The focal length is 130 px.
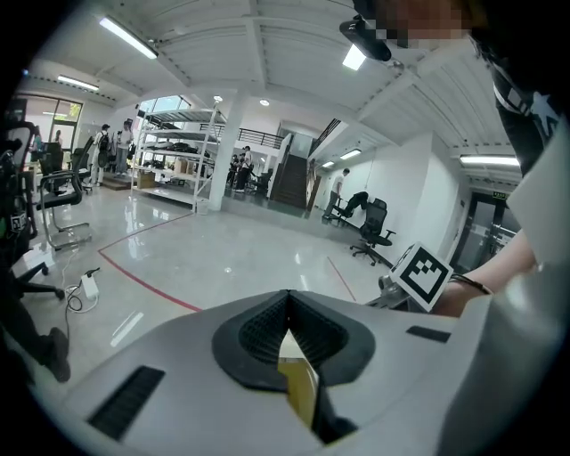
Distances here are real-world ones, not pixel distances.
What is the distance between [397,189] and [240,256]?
3222 mm

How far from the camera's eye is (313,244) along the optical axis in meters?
2.323

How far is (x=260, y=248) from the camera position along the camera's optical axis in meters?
1.635

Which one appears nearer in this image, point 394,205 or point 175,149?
point 175,149

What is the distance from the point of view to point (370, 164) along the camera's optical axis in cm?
342.2

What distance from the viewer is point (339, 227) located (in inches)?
122.53

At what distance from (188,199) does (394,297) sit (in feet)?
9.411

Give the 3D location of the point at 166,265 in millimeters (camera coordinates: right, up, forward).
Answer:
(-956, -307, 846)

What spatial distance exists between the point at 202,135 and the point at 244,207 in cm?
161.8

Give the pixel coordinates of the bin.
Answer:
(302, 383)

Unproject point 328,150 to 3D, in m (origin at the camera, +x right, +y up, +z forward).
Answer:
(1.457, 2.665, 4.134)

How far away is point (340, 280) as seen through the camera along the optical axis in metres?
1.406

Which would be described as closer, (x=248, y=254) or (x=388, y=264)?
(x=248, y=254)

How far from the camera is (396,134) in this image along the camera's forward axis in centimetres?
211.0

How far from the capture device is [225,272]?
105.3 centimetres

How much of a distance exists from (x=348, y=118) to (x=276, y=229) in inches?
106.26

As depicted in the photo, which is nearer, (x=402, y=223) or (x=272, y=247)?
(x=272, y=247)

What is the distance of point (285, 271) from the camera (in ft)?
4.367
